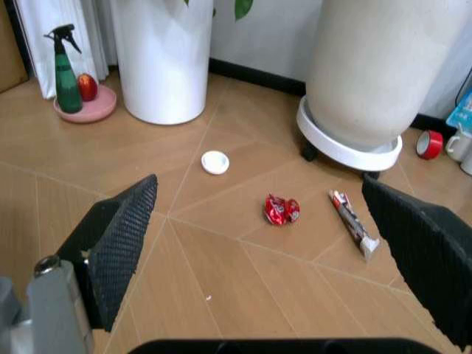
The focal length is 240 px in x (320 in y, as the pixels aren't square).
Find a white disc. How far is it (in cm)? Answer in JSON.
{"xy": [216, 161], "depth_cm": 80.1}
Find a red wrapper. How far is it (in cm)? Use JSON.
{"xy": [282, 210], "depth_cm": 66.0}
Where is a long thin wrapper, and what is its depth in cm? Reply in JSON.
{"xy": [355, 223], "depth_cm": 67.6}
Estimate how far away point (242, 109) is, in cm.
108.9
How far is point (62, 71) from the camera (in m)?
0.81
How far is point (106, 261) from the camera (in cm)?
6.1
